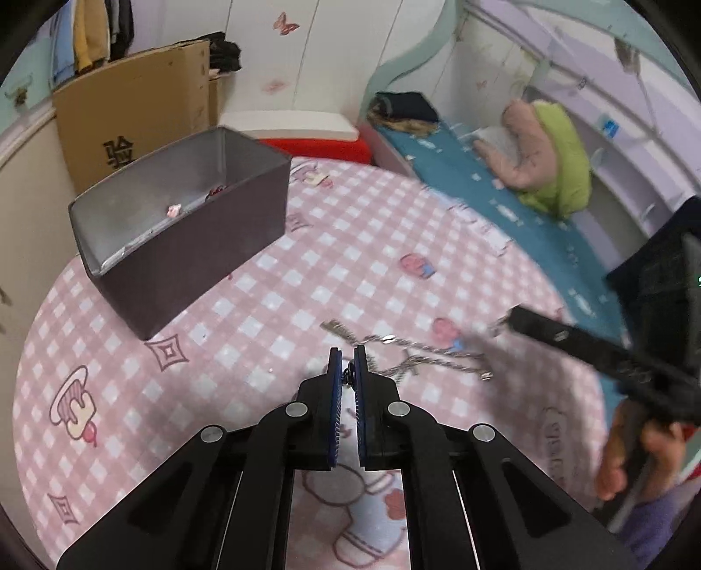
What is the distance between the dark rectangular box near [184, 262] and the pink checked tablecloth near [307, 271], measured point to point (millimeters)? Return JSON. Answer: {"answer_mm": 89}
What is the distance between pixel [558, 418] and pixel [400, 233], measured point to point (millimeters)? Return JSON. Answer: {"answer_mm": 232}
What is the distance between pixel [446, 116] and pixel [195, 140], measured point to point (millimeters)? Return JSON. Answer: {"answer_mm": 1763}
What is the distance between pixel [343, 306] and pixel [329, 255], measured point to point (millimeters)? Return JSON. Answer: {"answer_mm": 47}
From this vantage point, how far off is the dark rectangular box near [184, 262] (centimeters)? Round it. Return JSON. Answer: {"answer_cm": 14}
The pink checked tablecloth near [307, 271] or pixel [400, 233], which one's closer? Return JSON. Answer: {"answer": "pink checked tablecloth near [307, 271]"}
